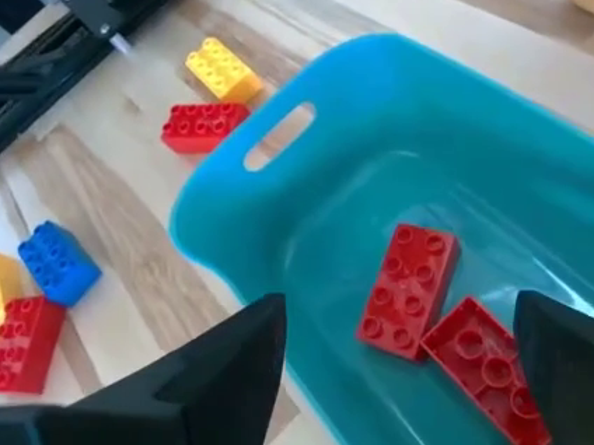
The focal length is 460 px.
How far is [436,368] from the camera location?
211 millimetres

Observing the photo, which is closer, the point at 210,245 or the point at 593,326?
the point at 593,326

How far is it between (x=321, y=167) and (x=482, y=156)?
9.0 cm

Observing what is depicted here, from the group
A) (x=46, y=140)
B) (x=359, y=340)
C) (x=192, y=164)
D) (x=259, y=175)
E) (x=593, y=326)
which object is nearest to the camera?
(x=593, y=326)

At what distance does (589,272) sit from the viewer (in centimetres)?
19.0

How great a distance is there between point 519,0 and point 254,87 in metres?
0.197

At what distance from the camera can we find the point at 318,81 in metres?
0.230

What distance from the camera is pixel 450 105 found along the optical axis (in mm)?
207

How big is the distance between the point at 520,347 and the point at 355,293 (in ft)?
0.503

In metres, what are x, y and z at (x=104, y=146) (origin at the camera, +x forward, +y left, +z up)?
(0.413, 0.162, 0.065)

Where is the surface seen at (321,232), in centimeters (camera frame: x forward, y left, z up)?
(27.0, -1.5, -0.6)

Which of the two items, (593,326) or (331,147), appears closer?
(593,326)

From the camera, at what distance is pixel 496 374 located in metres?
0.184

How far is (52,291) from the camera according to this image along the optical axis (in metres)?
0.329

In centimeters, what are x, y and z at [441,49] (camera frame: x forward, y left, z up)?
(29.9, -9.9, 11.8)

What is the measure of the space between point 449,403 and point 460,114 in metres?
0.136

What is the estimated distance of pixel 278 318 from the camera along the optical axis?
9.7cm

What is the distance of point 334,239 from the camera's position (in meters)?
0.265

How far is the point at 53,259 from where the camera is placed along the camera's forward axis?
1.116 ft

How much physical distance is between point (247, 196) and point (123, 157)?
0.192 meters

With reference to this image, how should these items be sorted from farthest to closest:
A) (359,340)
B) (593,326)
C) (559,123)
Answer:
1. (359,340)
2. (559,123)
3. (593,326)

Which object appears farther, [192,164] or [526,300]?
[192,164]

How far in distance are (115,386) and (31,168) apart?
17.31 inches
